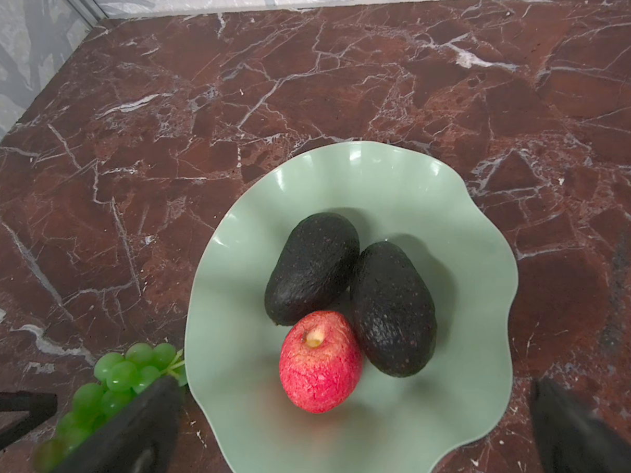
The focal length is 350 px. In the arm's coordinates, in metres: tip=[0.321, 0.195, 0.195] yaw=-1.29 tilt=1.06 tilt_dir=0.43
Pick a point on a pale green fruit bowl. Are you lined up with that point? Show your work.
Pale green fruit bowl: at (350, 181)
Going straight down, the gripper lands at: (409, 416)
Offset right in the image ≈ -0.032 m
Offset up in the image ≈ 0.160 m
Image right, in the arm's axes = (cos(yaw), sin(yaw)) = (cos(-1.29), sin(-1.29)) = (0.277, -0.961)
Image up, in the arm's axes = (-sin(yaw), cos(yaw)) = (0.961, 0.277)
Move = offset right × image right + offset up × image up = -0.032 × (0.277, -0.961) + 0.160 × (0.961, 0.277) = (0.145, 0.075) m
Target = tip + move = (0.321, 0.195) + (0.145, 0.075) = (0.466, 0.270) m
Length of the move = √(0.145² + 0.075²) = 0.163 m
Lined up (within 0.02 m)? 0.163 ≥ 0.02, so no
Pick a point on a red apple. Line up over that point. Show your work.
Red apple: at (321, 360)
Going straight down, the gripper lands at: (409, 416)
Offset right in the image ≈ -0.050 m
Offset up in the image ≈ 0.029 m
Image right, in the arm's axes = (cos(yaw), sin(yaw)) = (cos(-1.29), sin(-1.29)) = (0.277, -0.961)
Image up, in the arm's axes = (-sin(yaw), cos(yaw)) = (0.961, 0.277)
Move = offset right × image right + offset up × image up = -0.050 × (0.277, -0.961) + 0.029 × (0.961, 0.277) = (0.014, 0.056) m
Target = tip + move = (0.321, 0.195) + (0.014, 0.056) = (0.335, 0.251) m
Length of the move = √(0.014² + 0.056²) = 0.058 m
Lined up to begin with (within 0.02 m)? 0.058 ≥ 0.02, so no
